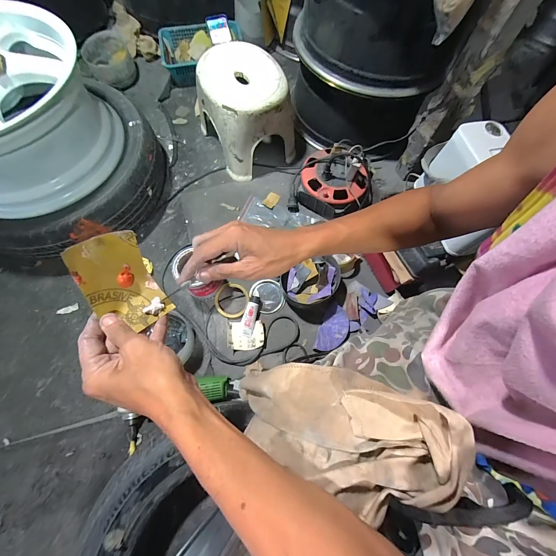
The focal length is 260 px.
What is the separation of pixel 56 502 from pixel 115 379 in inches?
25.50

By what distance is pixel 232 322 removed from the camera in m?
0.73

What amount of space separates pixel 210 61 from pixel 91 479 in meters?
1.08

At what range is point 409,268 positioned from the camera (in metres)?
0.59

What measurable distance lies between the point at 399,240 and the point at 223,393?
1.657 ft

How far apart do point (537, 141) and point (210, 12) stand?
4.557 ft

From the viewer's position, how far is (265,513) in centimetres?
18.1

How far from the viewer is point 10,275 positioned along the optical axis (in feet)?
2.50

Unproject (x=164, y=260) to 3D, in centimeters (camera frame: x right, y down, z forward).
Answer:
(-33.7, -5.1, 78.6)

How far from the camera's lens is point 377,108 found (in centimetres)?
76.7

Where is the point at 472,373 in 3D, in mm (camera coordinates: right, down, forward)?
(189, 92, 257)

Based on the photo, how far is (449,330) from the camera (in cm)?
27.7

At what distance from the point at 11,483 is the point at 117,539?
13.58 inches

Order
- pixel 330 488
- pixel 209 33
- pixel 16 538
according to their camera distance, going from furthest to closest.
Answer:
pixel 209 33, pixel 16 538, pixel 330 488

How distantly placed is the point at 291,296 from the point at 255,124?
48.3 centimetres

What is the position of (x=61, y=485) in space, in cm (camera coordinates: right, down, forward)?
(-48.6, 46.6, 59.2)

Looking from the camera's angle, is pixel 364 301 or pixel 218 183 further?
pixel 218 183

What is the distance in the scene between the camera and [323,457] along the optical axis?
8.99 inches

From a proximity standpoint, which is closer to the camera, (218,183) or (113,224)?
(113,224)

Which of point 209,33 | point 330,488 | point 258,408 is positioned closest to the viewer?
point 330,488

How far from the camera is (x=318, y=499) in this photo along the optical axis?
7.85 inches

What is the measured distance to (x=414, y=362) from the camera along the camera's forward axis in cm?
30.3

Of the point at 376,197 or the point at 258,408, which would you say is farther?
the point at 376,197
